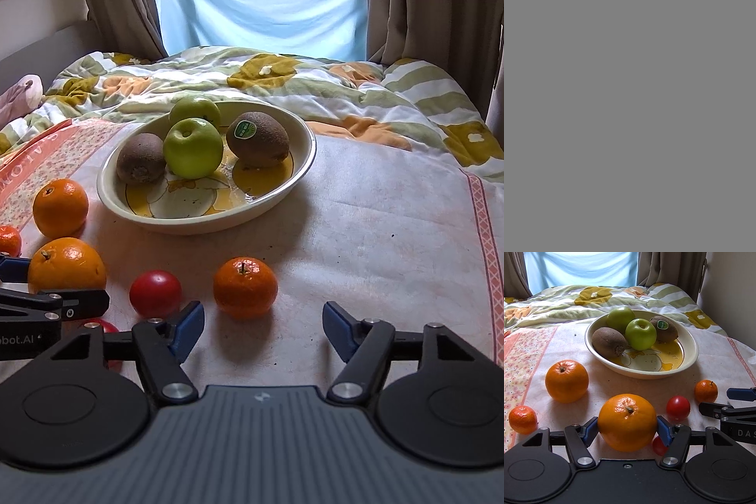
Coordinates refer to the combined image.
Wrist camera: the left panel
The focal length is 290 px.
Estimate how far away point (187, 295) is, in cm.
18.6
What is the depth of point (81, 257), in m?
0.16
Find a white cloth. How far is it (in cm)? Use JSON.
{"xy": [393, 232], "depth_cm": 20.9}
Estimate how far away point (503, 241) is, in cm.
19.0
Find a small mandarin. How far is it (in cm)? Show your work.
Location: (245, 286)
Opposite edges: (212, 288), (277, 288)
Span in pixels = 277 - 212 = 65 px
Real span ≈ 3.7 cm
Depth = focal length · real span / span in pixels = 290 · 3.7 / 65 = 16.5 cm
